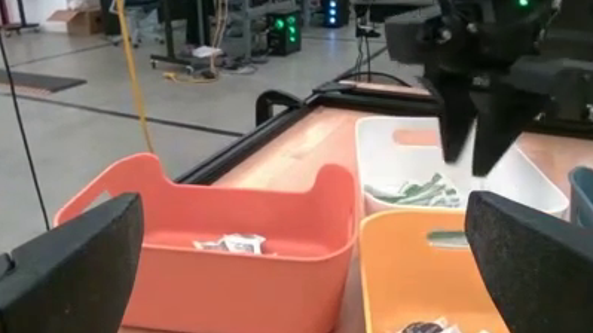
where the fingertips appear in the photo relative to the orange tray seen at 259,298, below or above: above
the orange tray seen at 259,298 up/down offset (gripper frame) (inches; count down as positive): 5.8
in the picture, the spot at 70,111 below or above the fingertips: above
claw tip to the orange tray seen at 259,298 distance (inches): 8.2
